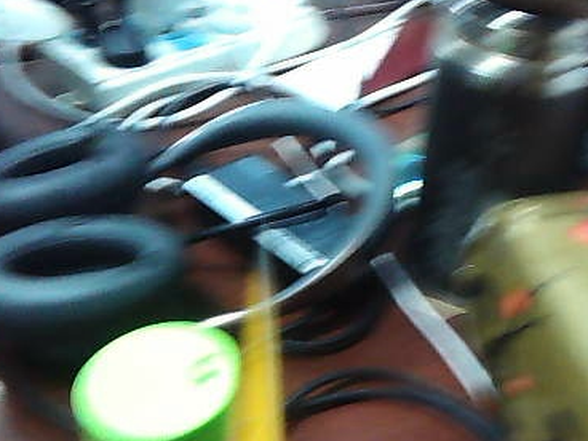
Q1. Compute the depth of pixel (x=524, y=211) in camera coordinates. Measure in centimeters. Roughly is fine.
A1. 31 centimeters

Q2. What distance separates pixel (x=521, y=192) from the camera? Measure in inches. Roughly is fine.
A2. 13 inches

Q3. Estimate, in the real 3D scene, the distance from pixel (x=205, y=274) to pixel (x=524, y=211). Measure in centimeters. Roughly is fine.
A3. 18 centimeters

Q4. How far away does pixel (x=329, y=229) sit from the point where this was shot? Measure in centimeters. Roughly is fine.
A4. 39 centimeters

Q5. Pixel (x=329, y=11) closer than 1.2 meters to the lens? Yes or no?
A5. yes

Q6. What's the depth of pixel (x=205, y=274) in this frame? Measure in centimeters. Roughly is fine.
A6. 40 centimeters

